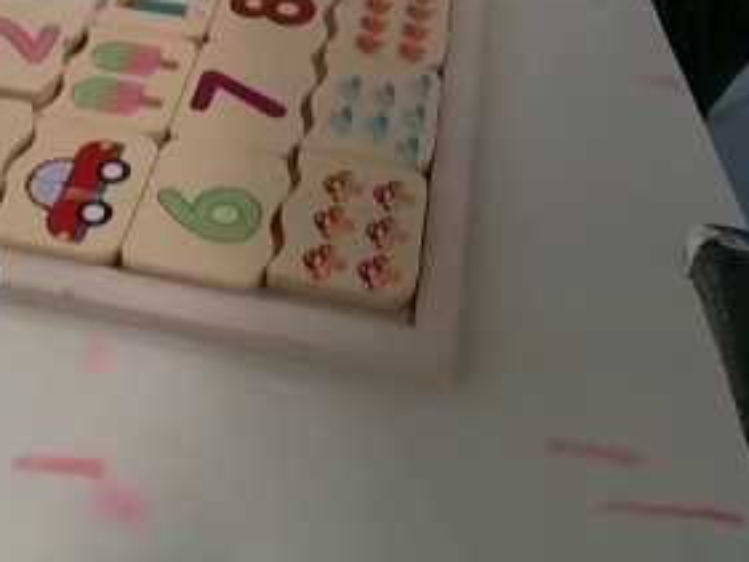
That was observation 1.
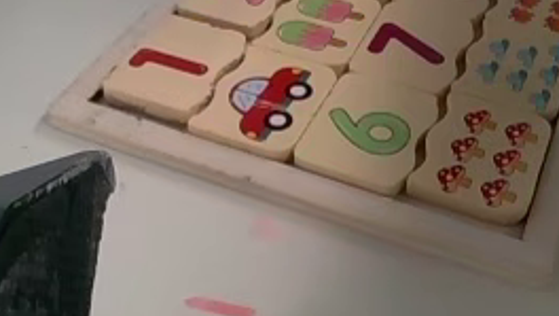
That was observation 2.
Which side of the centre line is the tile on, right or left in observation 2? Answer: Right
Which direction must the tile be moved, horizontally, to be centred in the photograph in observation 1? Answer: Right
